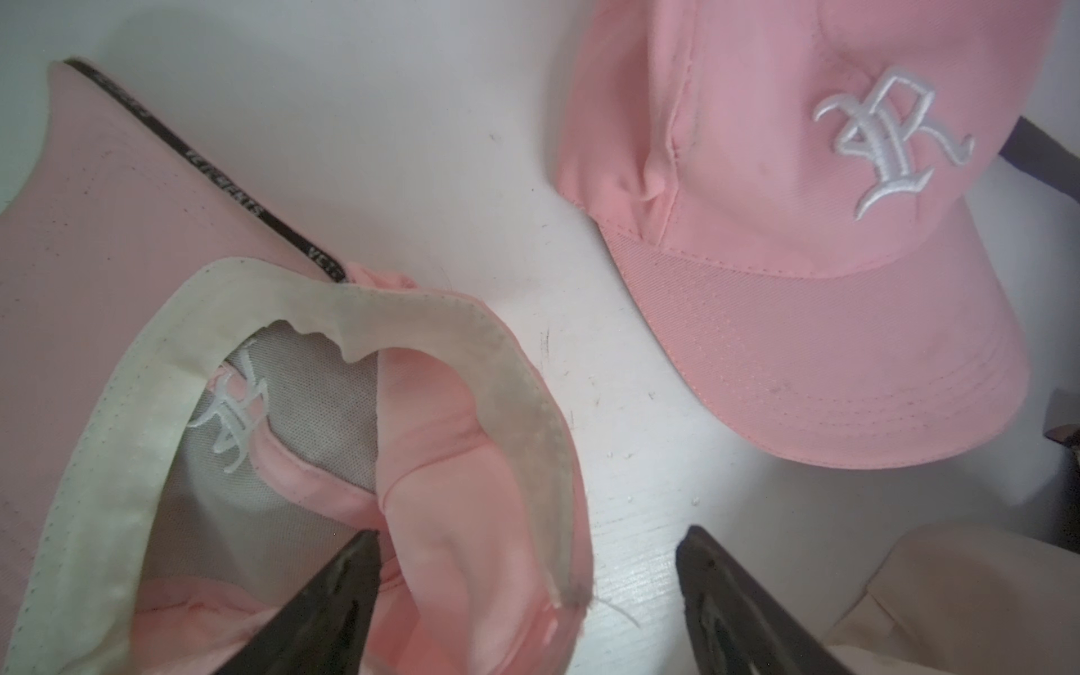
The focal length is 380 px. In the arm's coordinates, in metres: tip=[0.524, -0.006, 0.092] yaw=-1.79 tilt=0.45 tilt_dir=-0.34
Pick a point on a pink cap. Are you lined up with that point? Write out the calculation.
Pink cap: pixel (782, 136)
Where the gripper would land: (523, 444)
Gap right in the image ~ 0.083 m
Gap up in the image ~ 0.110 m
Image right, in the arm's axes = (cos(yaw), sin(yaw)) = (cos(-1.79), sin(-1.79)) = (-0.217, -0.976)
Image up, in the arm's axes = (-sin(yaw), cos(yaw)) = (0.976, -0.217)
Move = gap right * image right + gap up * image up = 0.083 * (-0.217, -0.976) + 0.110 * (0.976, -0.217) = (0.089, -0.105) m
Target = tip + move = (0.524, -0.006) + (0.089, -0.105) = (0.613, -0.111) m
Distance to move = sqrt(0.089**2 + (-0.105)**2) = 0.138 m
Lined up (within 0.02 m)? 0.138 >= 0.02, so no
